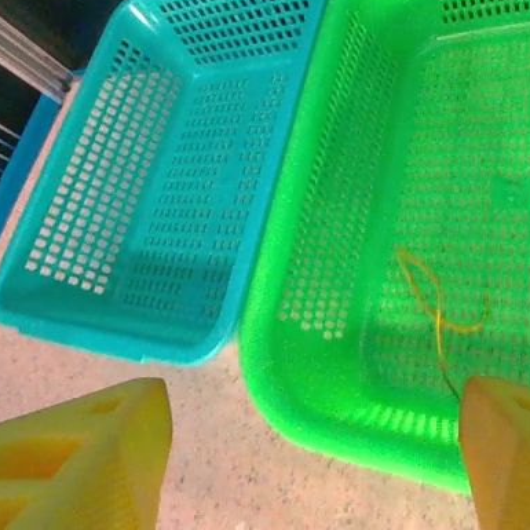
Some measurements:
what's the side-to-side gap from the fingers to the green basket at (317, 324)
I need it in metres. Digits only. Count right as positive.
0.005
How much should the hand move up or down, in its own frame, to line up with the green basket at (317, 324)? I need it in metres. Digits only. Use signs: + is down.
0.159
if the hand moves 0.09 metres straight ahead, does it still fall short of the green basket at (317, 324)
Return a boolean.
true
